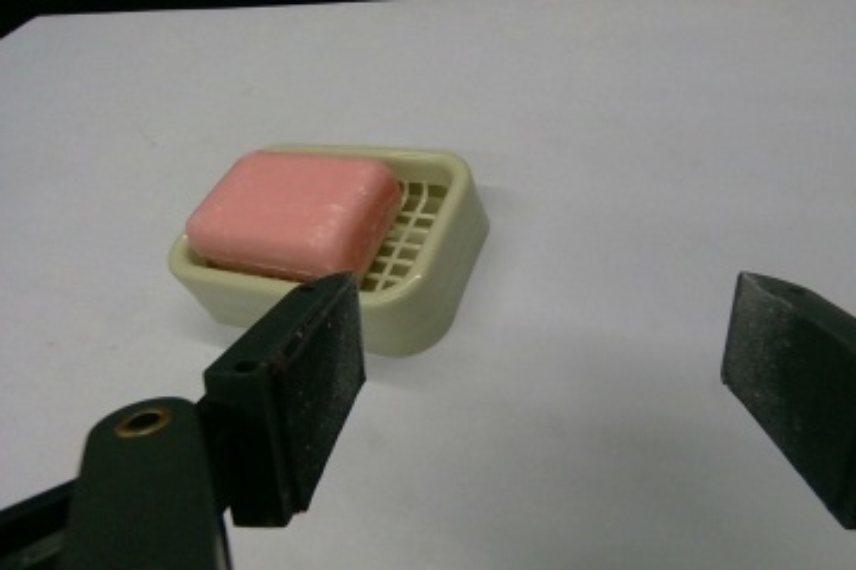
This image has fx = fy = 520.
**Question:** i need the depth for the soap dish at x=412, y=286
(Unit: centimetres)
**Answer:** About 18.3 centimetres

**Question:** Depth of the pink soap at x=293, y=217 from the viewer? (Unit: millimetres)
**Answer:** About 197 millimetres

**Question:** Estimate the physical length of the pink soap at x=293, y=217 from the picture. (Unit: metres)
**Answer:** About 0.078 metres

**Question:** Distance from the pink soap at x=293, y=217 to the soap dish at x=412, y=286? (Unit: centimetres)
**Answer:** About 5.6 centimetres

